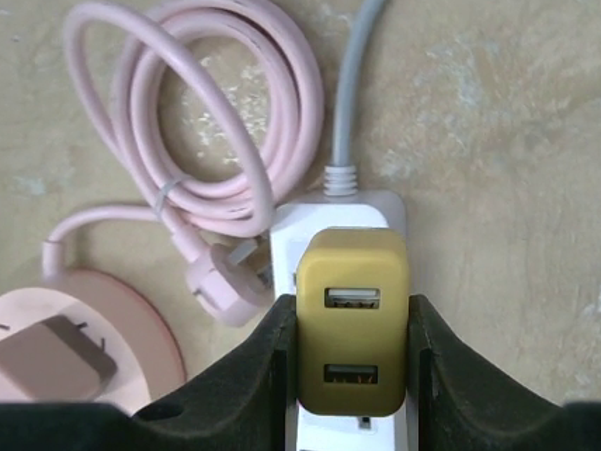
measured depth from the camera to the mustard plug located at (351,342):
12.6 cm
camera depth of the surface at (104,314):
27.0 cm
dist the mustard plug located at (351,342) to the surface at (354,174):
11.6 cm
